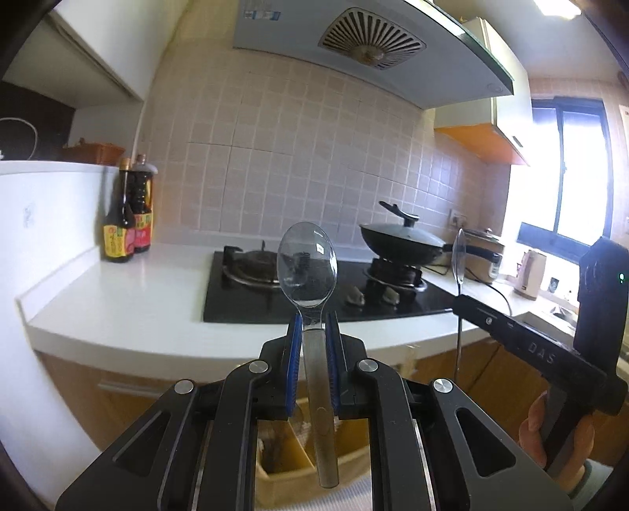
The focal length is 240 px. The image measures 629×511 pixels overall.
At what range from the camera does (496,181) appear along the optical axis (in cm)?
110.8

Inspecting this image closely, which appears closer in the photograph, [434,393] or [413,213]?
[434,393]

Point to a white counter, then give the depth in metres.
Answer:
[130, 303], 0.342 metres

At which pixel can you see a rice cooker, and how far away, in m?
[480,267], 0.981 m

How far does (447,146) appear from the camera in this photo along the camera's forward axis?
1020 millimetres

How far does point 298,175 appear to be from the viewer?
84.4 cm

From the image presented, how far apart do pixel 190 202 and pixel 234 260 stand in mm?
339

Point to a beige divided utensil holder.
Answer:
(283, 452)

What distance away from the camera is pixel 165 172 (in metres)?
0.678

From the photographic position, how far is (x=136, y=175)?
52.2 centimetres

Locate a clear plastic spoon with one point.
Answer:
[307, 264]

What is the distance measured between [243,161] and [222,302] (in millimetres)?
544

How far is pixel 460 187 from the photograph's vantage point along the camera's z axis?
44.41 inches

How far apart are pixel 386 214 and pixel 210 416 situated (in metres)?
1.043

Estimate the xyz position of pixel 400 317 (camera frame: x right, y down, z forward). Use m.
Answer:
(0.191, 0.125, 0.501)

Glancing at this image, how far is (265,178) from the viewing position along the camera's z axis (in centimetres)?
80.8

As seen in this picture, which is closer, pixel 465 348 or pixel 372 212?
pixel 465 348

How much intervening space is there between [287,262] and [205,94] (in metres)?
0.847

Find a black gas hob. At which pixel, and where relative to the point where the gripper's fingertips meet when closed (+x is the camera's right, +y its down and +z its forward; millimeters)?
(350, 278), offset (107, 18, 570)

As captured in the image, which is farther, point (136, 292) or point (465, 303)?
point (136, 292)

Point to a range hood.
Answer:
(370, 43)

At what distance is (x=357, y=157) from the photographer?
2.932 ft

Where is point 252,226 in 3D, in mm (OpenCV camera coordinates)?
(-221, -124, 844)
